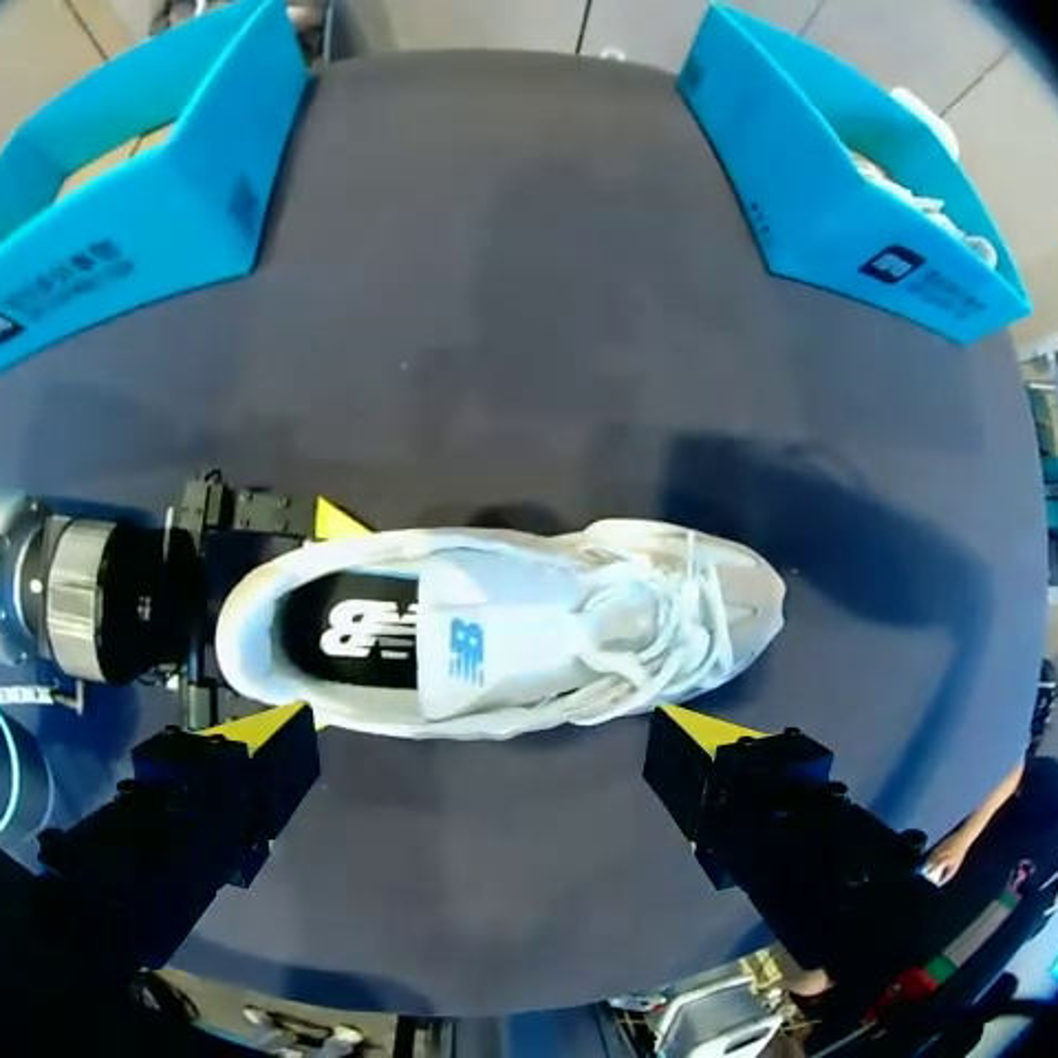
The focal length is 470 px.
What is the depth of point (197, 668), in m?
0.195
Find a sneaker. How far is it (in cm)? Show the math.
Pixel: (596, 596)
Opposite edges: (495, 530), (504, 737)
Apparent span = √((504 - 495)² + (737 - 530)²) = 207 px
Actual span ≈ 8.0 cm
Distance = focal length × actual span / apparent span = 470 × 8.0 / 207 = 18.2 cm
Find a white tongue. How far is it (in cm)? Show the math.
Pixel: (503, 638)
Opposite edges: (512, 554), (512, 704)
Apparent span = 704 - 554 = 150 px
Actual span ≈ 5.9 cm
Distance = focal length × actual span / apparent span = 470 × 5.9 / 150 = 18.5 cm
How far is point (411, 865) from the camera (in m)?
0.261
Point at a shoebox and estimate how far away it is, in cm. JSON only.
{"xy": [170, 230], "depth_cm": 19.6}
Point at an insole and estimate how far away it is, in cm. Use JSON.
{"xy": [351, 622], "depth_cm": 22.5}
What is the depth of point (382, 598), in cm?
22.7
